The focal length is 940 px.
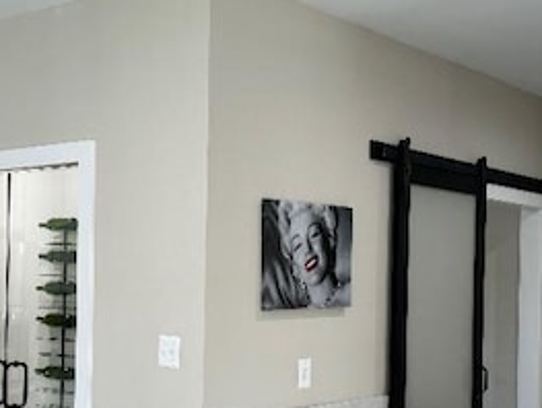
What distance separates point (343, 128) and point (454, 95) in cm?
104

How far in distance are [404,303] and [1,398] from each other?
1990mm

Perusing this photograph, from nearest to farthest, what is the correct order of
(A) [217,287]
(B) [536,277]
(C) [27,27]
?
(A) [217,287]
(C) [27,27]
(B) [536,277]

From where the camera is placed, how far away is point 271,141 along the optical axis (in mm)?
3684

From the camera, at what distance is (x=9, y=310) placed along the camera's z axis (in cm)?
445

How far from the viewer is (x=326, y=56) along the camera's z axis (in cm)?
399

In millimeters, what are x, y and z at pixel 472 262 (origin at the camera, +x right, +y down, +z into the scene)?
(1066, 313, 4928)

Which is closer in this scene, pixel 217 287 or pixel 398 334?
pixel 217 287

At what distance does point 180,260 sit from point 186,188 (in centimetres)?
27

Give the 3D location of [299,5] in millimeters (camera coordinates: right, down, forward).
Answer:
(117, -801, 3858)

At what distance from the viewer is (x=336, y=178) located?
4.00 m

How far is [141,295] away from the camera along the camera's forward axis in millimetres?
3558

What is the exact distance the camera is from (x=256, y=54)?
365cm

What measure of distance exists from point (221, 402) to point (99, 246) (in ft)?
2.69

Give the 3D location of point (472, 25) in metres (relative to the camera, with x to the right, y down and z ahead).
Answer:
(0.88, -0.78, 4.16)

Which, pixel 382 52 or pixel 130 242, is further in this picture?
pixel 382 52

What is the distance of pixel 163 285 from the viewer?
137 inches

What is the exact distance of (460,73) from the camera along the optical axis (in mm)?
4903

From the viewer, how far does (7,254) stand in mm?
4444

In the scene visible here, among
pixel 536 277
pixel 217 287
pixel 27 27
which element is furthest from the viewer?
pixel 536 277

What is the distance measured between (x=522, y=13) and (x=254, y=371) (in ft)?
6.12

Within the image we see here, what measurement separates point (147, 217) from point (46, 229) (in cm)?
94

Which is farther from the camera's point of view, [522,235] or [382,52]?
[522,235]
